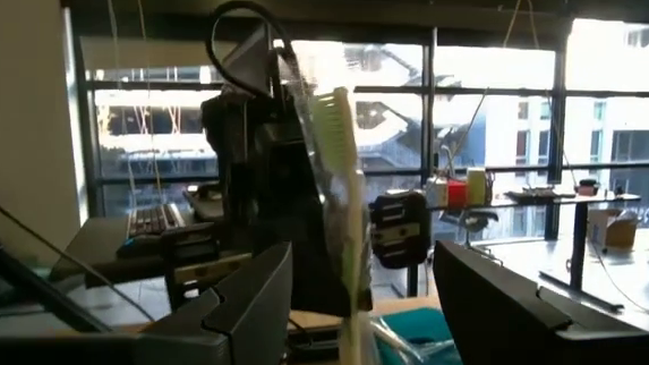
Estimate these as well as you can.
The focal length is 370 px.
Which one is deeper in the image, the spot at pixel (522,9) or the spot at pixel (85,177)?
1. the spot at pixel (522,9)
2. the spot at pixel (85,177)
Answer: 1. the spot at pixel (522,9)
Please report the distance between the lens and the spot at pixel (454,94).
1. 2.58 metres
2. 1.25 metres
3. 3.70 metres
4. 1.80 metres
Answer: 3. 3.70 metres
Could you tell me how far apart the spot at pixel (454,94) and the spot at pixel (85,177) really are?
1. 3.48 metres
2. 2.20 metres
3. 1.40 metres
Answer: 1. 3.48 metres
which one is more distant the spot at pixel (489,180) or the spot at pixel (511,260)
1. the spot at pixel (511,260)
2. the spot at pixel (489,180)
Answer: 1. the spot at pixel (511,260)
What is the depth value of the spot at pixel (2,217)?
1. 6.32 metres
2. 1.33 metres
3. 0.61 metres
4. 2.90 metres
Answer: 4. 2.90 metres
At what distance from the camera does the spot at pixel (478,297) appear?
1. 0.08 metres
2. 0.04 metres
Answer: 1. 0.08 metres
